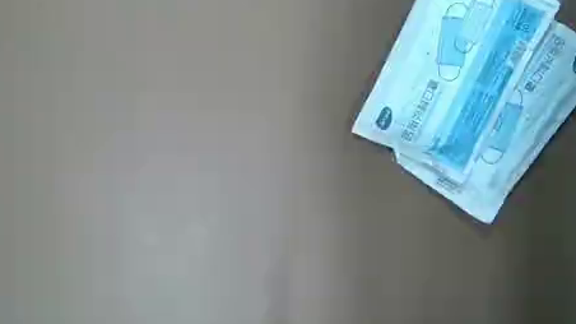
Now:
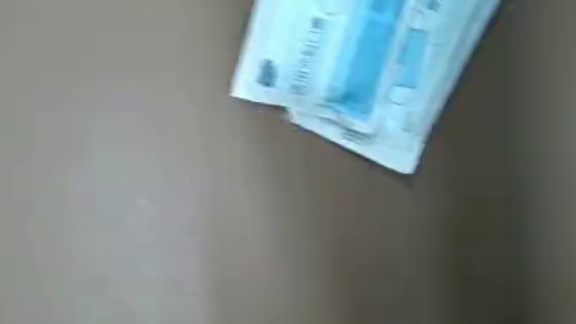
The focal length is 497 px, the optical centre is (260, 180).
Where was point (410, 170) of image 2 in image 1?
[490, 220]
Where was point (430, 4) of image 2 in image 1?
[527, 85]
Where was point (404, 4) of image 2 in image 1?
[506, 82]
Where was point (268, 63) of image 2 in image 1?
[386, 109]
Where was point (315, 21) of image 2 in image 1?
[431, 83]
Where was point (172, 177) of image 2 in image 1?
[288, 188]
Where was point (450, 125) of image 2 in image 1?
[529, 189]
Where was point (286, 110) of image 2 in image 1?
[392, 151]
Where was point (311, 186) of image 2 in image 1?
[402, 219]
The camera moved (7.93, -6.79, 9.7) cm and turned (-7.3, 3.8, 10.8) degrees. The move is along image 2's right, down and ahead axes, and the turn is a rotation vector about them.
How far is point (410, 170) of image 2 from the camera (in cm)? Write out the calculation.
Match in image 1: (490, 220)
Lens distortion: small
Corrected for the turn = (490, 220) rotated by (7.3, -3.8, -10.8) degrees = (449, 117)
Disparity in y = 117 - 170 = -53 px
Pixels from centre = 117 - 180 = -63 px
Depth = (focal length * move down - pixels from centre * move ahead) / disparity = (497 * (-6.79) - (-63) * 9.7) / (-53) = (-3374.63 - (-611.1)) / (-53) = -2763.53 / (-53) = 52.1 cm
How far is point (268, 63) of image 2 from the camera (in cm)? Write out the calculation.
Match in image 1: (386, 109)
Lens distortion: small
Corrected for the turn = (386, 109) rotated by (7.3, -3.8, -10.8) degrees = (333, 25)
Disparity in x = 333 - 268 = 65 px
Pixels from centre = 333 - 260 = 73 px
Depth = (focal length * move right - pixels from centre * move ahead) / disparity = (497 * 7.93 - 73 * 9.7) / 65 = (3941.21 - 708.1) / 65 = 3233.11 / 65 = 49.7 cm
